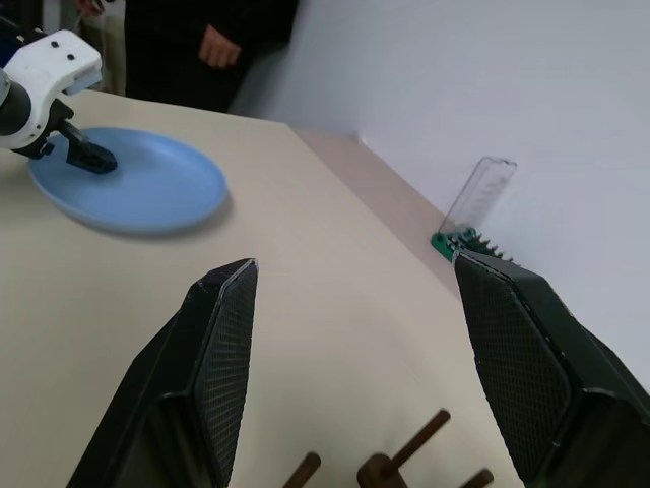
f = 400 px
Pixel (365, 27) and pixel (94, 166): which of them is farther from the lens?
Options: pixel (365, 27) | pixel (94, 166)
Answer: pixel (365, 27)
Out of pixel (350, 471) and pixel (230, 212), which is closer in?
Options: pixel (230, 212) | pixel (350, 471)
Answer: pixel (350, 471)
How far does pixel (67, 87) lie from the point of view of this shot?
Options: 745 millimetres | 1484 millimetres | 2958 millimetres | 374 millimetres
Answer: 374 millimetres
